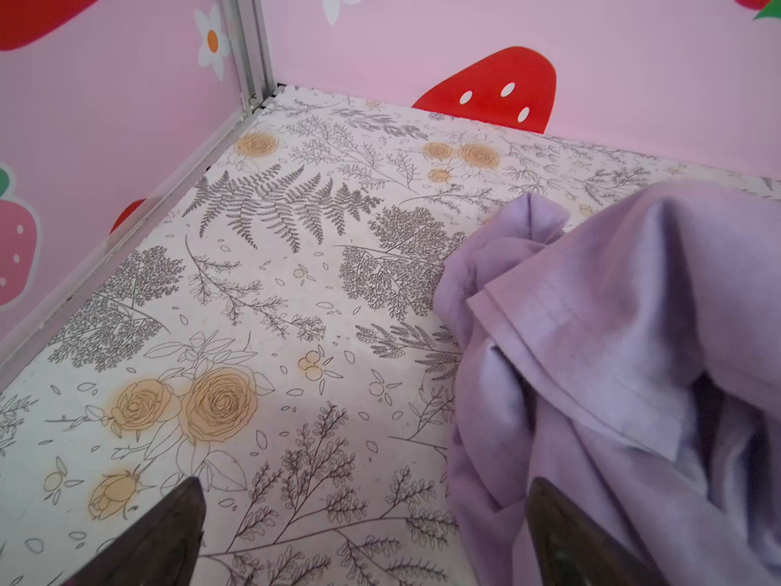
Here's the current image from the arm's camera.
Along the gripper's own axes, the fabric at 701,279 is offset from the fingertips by 95 mm to the right, 52 mm up and 23 mm forward.
